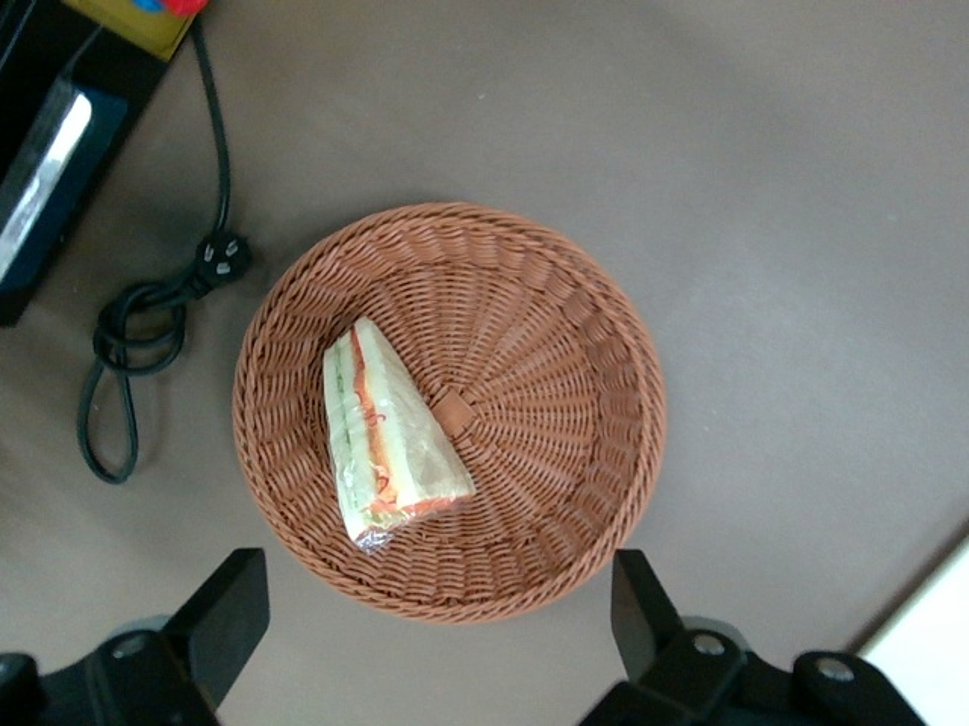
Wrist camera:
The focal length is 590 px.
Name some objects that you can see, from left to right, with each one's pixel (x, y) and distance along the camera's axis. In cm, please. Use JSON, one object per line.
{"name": "black power cable", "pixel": [223, 257], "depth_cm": 40.9}
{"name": "wrapped sandwich", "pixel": [394, 465], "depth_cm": 33.8}
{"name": "brown wicker basket", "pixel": [545, 378], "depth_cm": 42.3}

